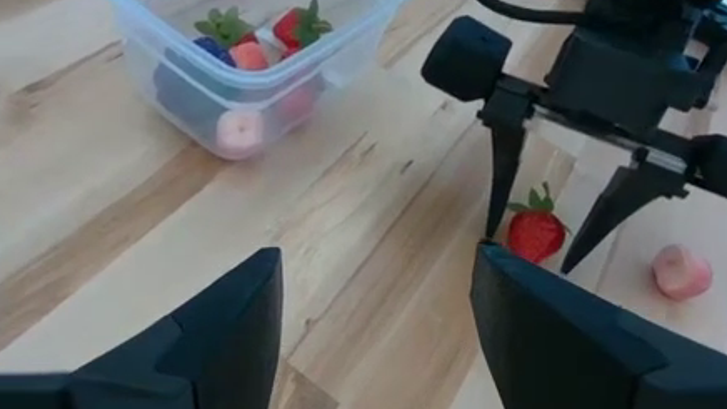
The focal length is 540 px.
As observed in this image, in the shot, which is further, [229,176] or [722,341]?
[722,341]

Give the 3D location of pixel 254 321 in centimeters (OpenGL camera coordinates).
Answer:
(-1.6, -1.7, -8.1)

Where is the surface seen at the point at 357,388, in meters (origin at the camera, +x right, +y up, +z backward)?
(-0.003, -0.087, -0.261)

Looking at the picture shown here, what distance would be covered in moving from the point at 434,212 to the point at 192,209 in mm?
146

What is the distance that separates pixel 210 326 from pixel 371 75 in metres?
0.36

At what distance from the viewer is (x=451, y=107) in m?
0.41

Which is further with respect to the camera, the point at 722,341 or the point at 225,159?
the point at 722,341

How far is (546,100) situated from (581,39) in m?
0.04

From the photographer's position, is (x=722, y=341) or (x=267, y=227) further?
(x=722, y=341)

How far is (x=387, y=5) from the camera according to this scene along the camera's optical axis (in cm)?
32.1

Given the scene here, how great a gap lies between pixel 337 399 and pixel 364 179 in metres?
0.14

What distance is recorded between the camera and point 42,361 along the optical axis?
0.23m

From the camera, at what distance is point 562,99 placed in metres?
0.28

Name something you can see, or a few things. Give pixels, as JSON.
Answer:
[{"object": "clear plastic rectangular tub", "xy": [260, 27]}]

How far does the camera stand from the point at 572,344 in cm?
7.2

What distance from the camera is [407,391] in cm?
26.8

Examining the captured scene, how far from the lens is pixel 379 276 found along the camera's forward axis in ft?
0.99

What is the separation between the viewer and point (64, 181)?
0.28 m
